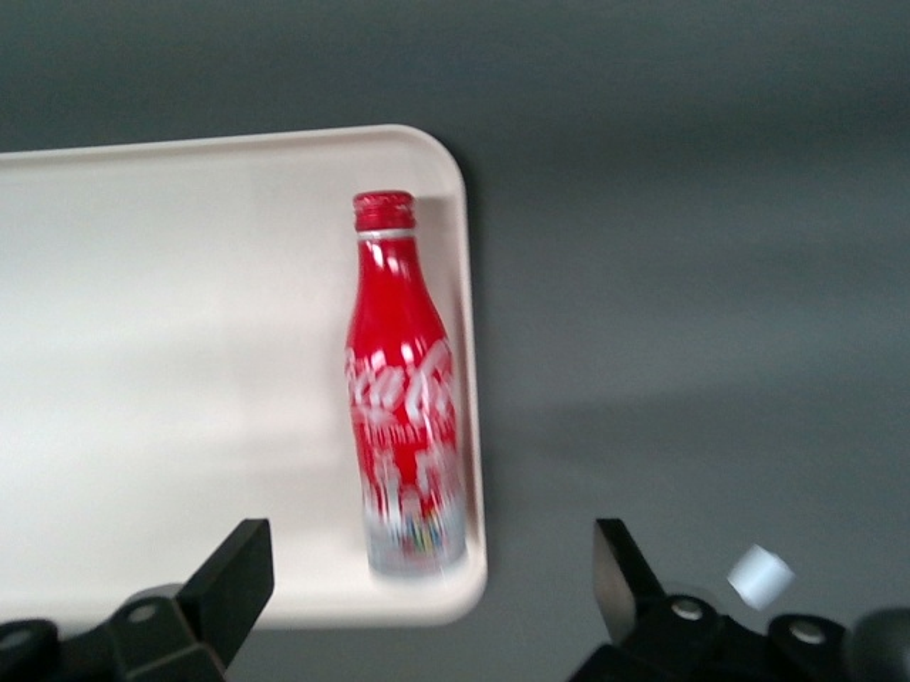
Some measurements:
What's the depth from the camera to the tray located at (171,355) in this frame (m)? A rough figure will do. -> About 0.30 meters.
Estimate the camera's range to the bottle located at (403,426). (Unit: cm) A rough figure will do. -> Roughly 26 centimeters.
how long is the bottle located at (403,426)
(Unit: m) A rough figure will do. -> Looks like 0.19 meters.
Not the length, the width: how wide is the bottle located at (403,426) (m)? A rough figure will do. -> Best guess: 0.05 meters.
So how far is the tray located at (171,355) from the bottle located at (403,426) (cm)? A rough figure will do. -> Roughly 15 centimeters in a straight line.
